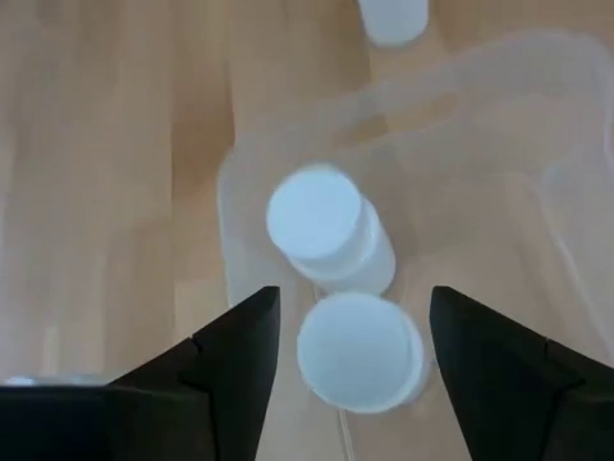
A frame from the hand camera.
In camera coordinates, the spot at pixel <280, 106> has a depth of 254 millimeters.
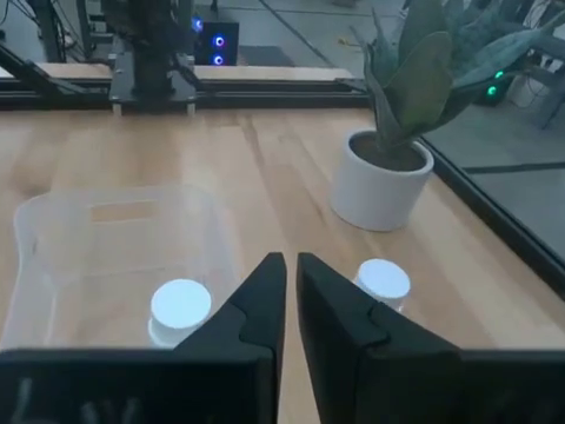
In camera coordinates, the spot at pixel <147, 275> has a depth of 320 millimeters.
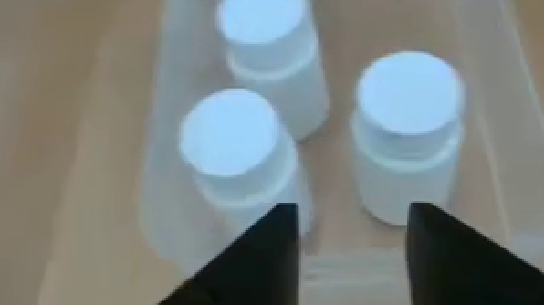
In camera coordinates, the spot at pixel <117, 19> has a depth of 354 millimeters.
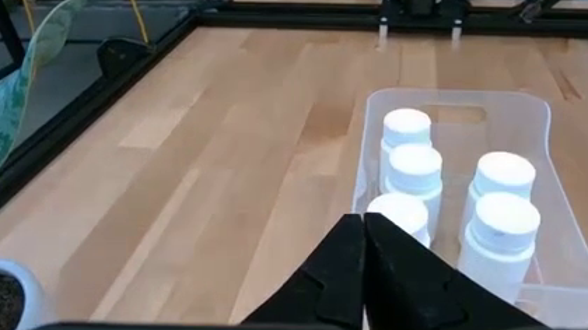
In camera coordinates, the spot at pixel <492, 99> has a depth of 359 millimeters.
